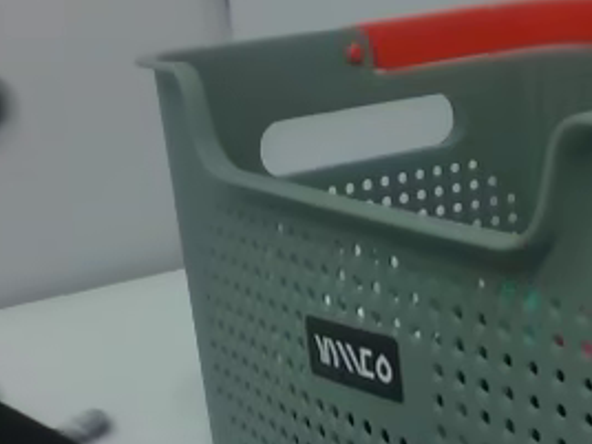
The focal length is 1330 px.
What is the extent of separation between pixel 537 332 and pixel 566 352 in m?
0.012

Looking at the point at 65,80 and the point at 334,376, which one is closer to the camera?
the point at 334,376

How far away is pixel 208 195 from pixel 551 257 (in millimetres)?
197

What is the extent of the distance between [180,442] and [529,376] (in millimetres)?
334

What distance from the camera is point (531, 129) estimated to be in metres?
0.681

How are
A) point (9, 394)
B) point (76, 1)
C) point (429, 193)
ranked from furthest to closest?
point (76, 1), point (9, 394), point (429, 193)

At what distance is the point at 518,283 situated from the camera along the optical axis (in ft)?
1.215

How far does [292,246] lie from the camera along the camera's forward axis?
472mm

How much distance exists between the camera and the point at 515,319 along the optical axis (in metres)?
0.375

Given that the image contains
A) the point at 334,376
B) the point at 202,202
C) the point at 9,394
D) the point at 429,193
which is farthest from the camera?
the point at 9,394

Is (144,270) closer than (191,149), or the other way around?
(191,149)

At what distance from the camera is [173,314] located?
2.962 feet

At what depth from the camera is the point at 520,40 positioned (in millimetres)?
676

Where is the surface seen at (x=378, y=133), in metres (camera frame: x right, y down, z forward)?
(0.055, -0.058, 0.889)

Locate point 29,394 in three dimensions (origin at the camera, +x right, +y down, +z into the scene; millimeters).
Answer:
(-153, 100, 776)

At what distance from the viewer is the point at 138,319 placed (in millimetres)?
898

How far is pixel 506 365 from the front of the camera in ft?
1.260

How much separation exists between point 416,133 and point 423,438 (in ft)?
1.537

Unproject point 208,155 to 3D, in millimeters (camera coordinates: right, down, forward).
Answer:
(-33, -25, 510)

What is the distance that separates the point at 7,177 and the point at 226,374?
1.465 feet

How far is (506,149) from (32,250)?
1.377 ft

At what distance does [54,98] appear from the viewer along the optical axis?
960mm
